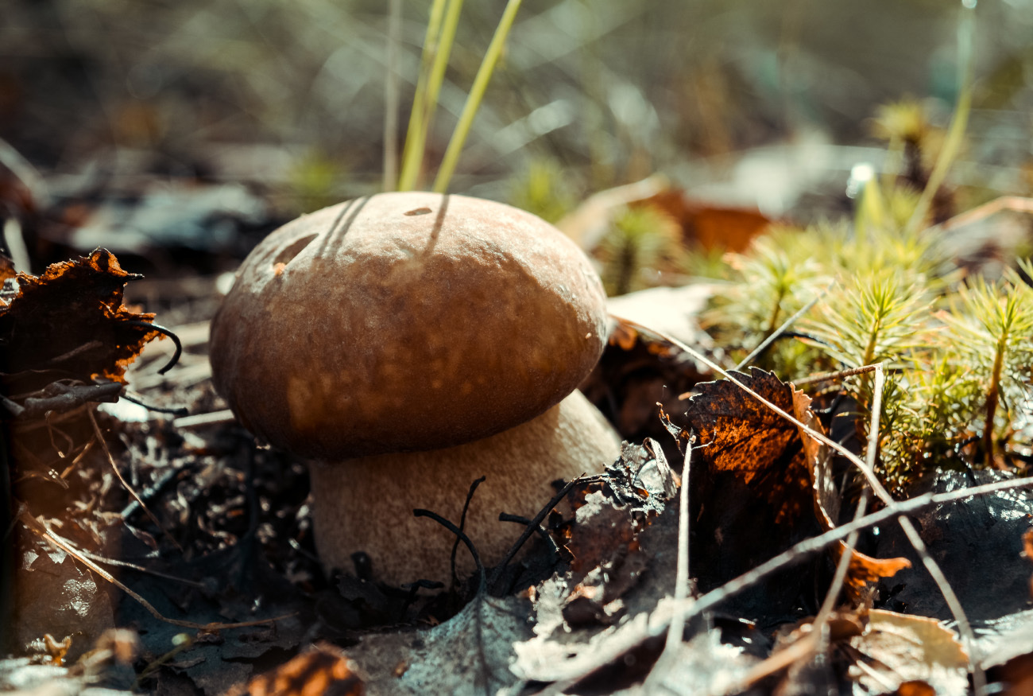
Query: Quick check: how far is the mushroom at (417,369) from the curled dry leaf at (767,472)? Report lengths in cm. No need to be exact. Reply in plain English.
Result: The distance separating the mushroom at (417,369) and the curled dry leaf at (767,472) is roughly 7 cm.
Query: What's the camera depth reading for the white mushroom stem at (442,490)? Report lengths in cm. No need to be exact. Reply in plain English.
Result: Looking through the camera, the white mushroom stem at (442,490) is about 17 cm away.
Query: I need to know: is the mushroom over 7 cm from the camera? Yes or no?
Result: yes
